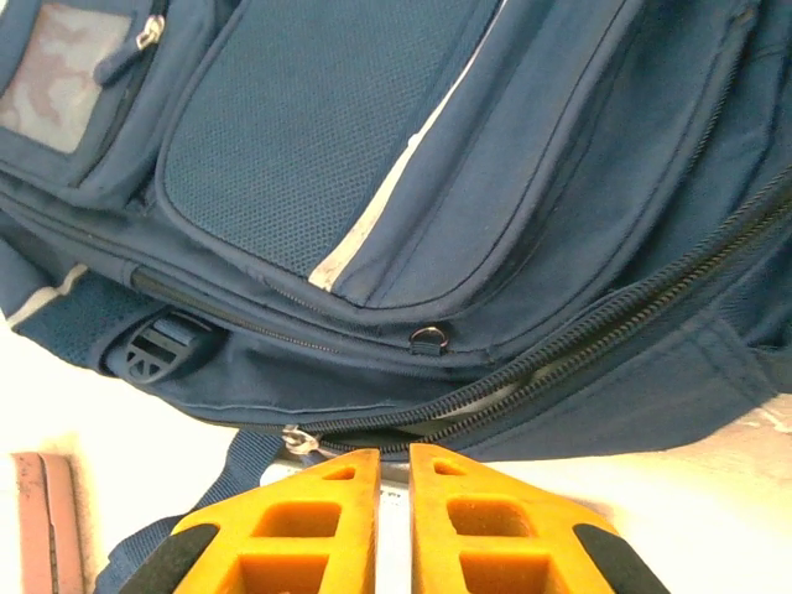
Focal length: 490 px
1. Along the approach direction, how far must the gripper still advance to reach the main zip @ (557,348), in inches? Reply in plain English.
The along-axis distance from the fingertips to the main zip @ (557,348) works out to 1.3 in.
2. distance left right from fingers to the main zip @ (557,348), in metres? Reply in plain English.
Measured sideways from the fingers, the position of the main zip @ (557,348) is 0.040 m to the right.
